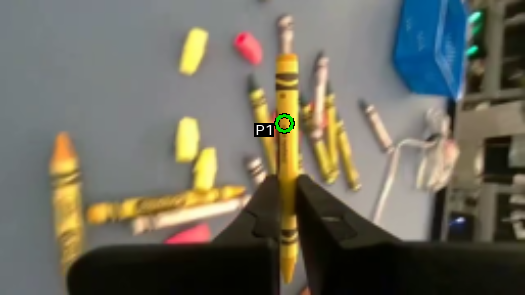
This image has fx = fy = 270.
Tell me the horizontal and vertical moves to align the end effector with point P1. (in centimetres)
0.2 cm left and 2.9 cm up should do it.
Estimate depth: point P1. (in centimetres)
10.2 cm or so.
